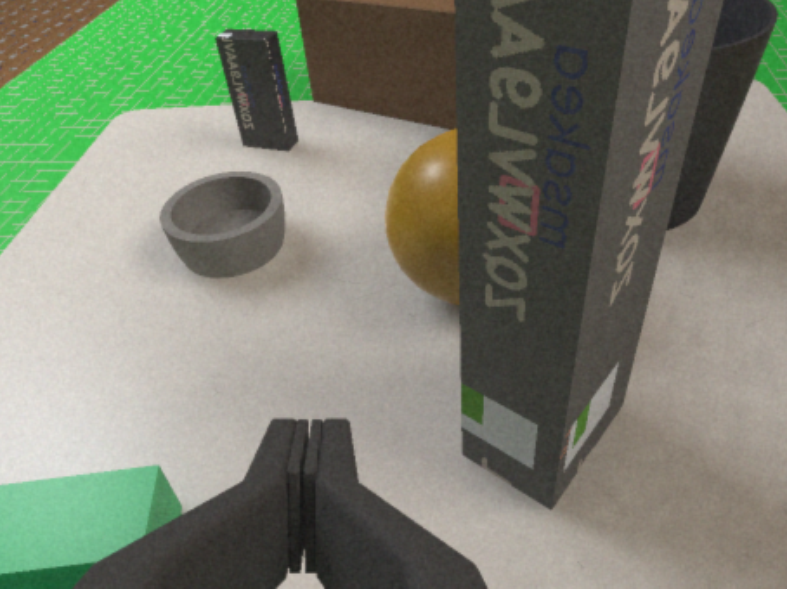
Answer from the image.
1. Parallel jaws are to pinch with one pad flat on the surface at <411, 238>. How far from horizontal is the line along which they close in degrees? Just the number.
15
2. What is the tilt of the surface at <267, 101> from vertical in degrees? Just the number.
0
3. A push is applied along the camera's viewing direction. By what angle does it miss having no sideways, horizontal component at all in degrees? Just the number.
48
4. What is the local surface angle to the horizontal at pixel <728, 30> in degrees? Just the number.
85
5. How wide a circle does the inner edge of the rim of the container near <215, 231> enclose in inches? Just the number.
1.8
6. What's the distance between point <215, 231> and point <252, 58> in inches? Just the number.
3.8
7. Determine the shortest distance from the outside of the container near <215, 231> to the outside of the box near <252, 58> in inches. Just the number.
2.2
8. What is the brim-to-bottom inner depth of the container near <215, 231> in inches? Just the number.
0.7
